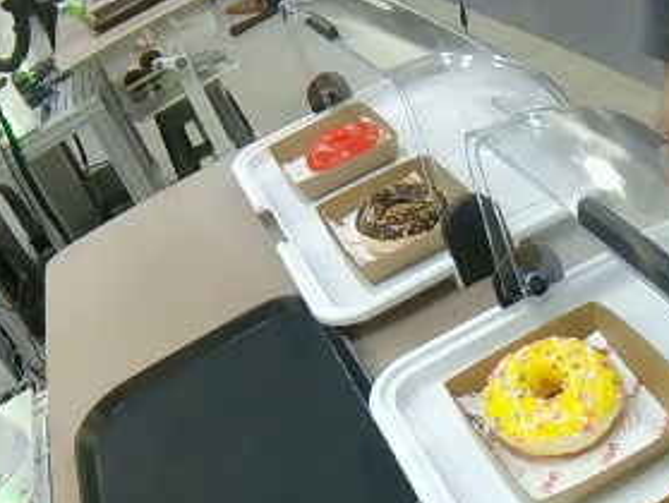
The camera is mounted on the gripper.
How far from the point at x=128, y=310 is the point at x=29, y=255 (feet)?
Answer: 6.1
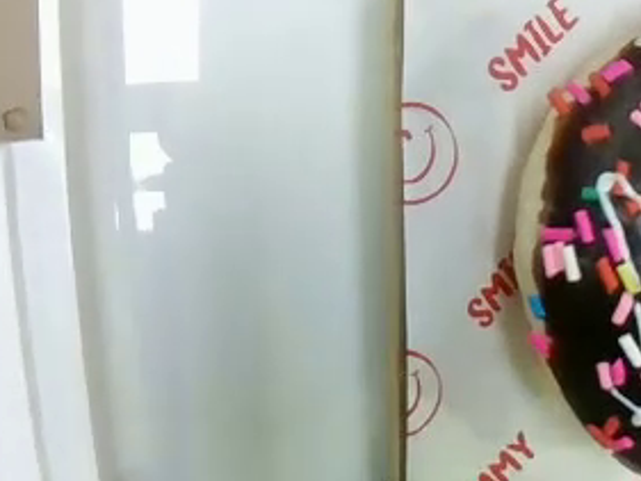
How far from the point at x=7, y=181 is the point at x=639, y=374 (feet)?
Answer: 0.3
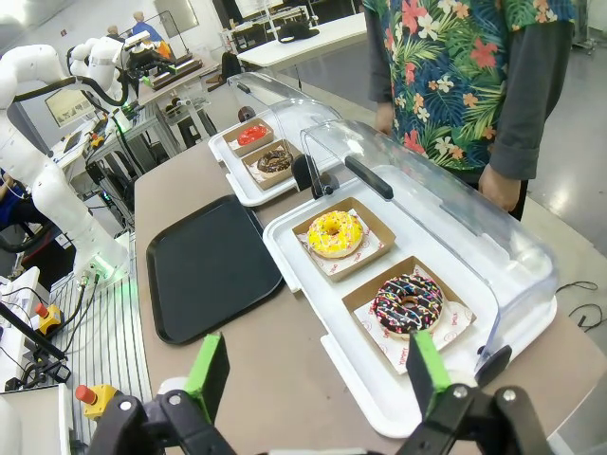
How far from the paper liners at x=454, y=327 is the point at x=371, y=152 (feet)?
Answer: 0.9
